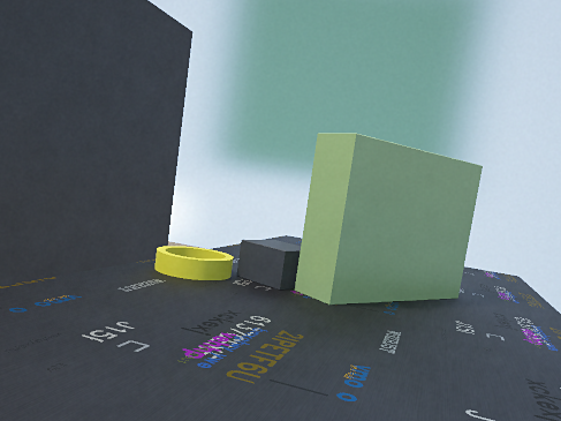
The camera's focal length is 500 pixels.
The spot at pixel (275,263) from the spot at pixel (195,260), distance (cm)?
around 9.6 cm
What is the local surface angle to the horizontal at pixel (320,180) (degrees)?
around 90°
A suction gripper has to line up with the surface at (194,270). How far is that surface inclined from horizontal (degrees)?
around 90°
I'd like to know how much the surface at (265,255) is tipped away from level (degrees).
around 90°
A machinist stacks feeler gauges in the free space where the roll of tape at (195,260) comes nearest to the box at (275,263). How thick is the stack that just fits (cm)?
around 0.7 cm
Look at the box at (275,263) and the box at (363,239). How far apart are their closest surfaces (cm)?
around 0.7 cm
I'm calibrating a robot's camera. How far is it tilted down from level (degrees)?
around 3°
